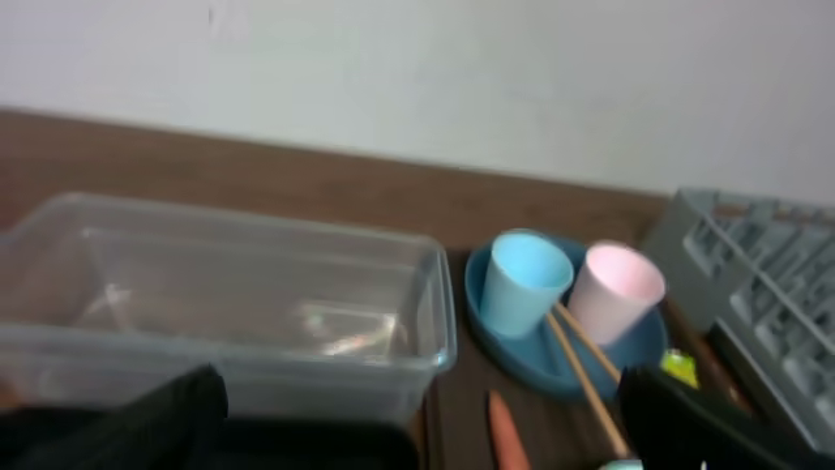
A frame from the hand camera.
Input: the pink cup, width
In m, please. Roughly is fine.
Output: 0.09 m
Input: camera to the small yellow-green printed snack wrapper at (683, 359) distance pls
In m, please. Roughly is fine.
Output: 0.43 m
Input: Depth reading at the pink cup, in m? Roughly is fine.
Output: 0.38 m
